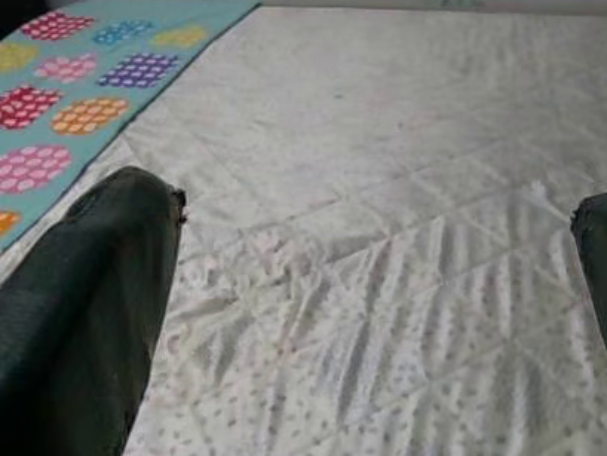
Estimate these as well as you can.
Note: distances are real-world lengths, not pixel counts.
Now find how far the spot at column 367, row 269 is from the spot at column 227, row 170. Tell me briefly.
Approximately 11.3 inches.
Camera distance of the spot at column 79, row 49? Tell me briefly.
It's roughly 49.1 inches from the lens.
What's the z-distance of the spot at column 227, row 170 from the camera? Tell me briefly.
It's roughly 33.8 inches from the lens.
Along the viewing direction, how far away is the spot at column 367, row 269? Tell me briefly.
Looks like 26.4 inches.
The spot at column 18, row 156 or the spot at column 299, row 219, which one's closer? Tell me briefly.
Looks like the spot at column 299, row 219.
